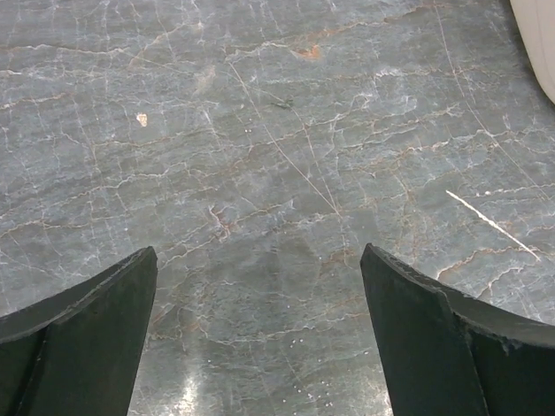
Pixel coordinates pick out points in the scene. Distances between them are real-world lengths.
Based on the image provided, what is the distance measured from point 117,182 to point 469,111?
241 mm

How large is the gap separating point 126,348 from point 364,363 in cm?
14.0

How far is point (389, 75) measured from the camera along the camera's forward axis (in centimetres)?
27.5

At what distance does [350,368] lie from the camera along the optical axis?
207 millimetres

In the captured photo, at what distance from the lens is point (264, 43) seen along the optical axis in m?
0.27

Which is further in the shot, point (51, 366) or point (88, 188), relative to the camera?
point (88, 188)

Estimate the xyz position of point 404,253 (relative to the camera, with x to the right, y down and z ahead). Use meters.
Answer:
(0.076, 0.027, 0.232)

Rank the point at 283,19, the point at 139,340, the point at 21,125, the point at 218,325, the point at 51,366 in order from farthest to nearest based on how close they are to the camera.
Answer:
the point at 283,19 > the point at 21,125 > the point at 218,325 > the point at 139,340 > the point at 51,366

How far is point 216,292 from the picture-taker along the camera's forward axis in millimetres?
212

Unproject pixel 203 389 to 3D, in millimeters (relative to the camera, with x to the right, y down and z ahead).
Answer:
(-38, 93, 195)

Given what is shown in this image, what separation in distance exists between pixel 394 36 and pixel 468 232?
6.04 inches

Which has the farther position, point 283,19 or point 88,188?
point 283,19

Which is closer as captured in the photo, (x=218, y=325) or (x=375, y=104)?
(x=218, y=325)

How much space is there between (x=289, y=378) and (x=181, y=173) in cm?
13.2

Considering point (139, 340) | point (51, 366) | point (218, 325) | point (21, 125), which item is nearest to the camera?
point (51, 366)

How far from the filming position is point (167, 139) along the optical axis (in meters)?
0.24

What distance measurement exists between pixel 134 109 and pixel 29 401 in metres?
0.21

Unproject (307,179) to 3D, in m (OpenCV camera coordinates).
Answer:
(0.018, -0.018, 0.241)

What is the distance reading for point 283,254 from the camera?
0.22 metres

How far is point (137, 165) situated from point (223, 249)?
0.07m

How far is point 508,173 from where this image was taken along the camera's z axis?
258 mm

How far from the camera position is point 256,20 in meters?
0.28

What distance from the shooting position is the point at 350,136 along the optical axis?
0.836 feet
